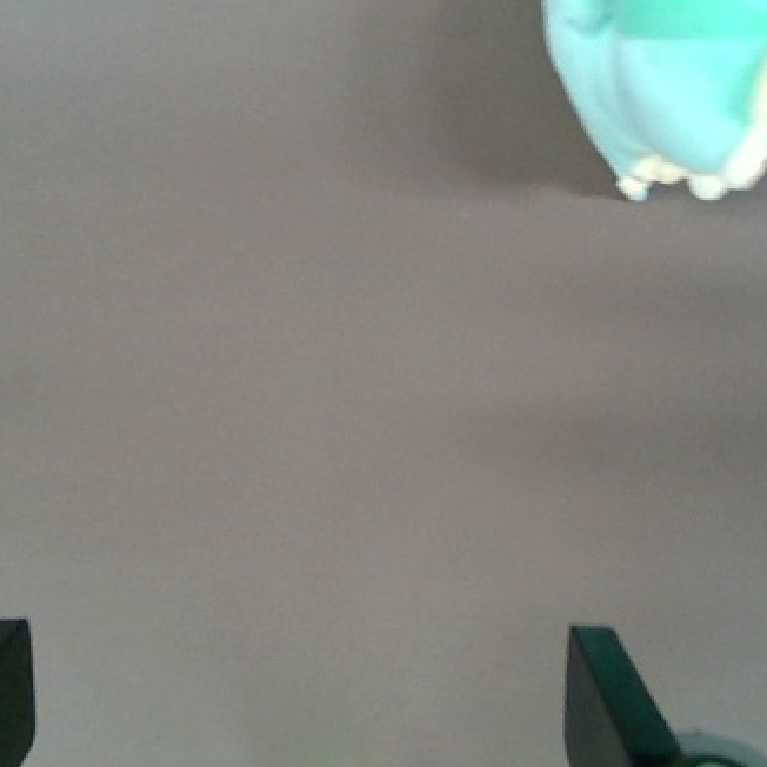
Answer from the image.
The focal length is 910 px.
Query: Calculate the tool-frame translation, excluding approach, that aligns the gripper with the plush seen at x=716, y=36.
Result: 0.15 meters right, 0.14 meters up
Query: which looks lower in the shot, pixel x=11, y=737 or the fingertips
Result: pixel x=11, y=737
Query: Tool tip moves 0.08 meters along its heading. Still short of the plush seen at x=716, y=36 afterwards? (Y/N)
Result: Y
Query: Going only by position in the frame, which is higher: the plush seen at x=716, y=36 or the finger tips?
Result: the plush seen at x=716, y=36
